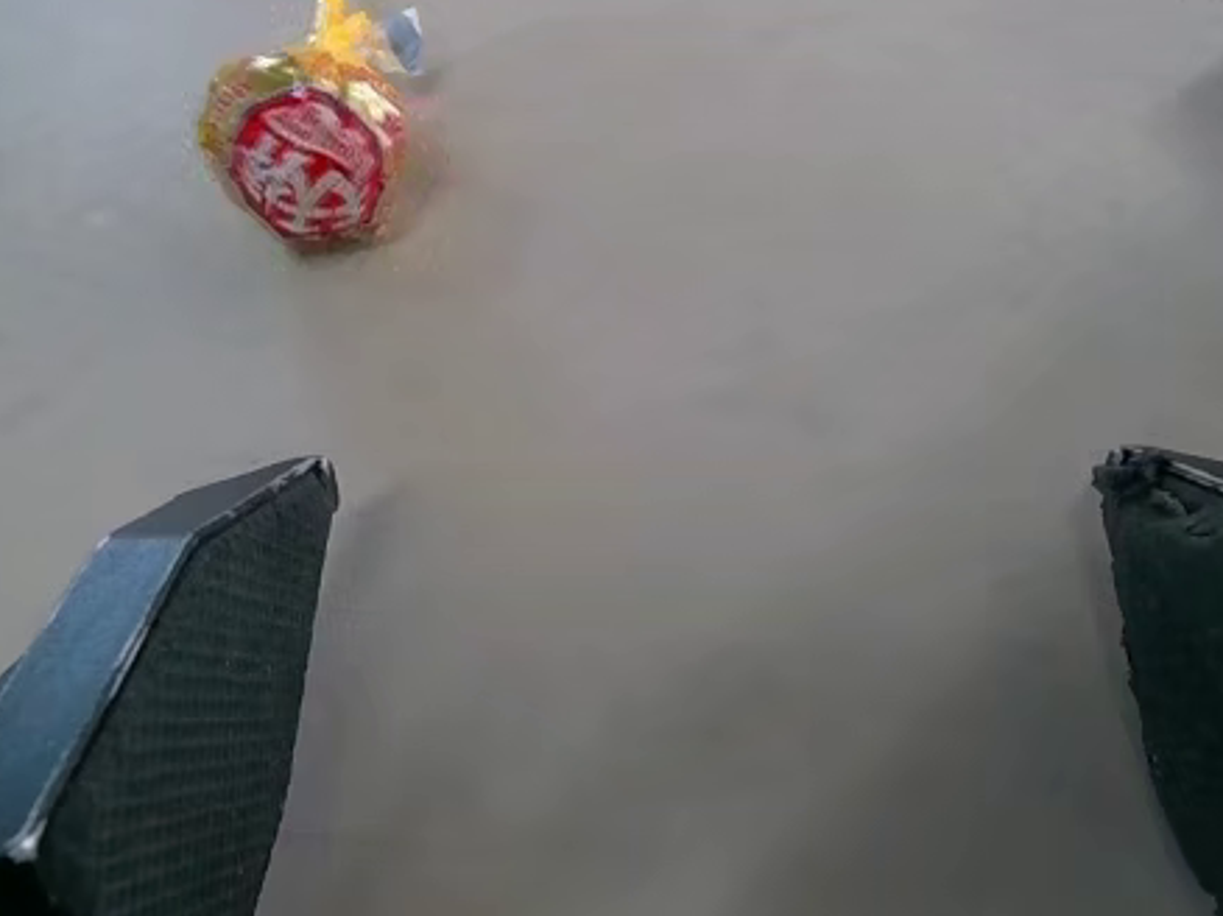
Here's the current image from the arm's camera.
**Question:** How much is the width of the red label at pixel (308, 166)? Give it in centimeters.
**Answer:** Around 2.0 centimeters across.

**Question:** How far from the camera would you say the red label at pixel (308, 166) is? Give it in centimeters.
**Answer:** Estimated at 13.6 centimeters.

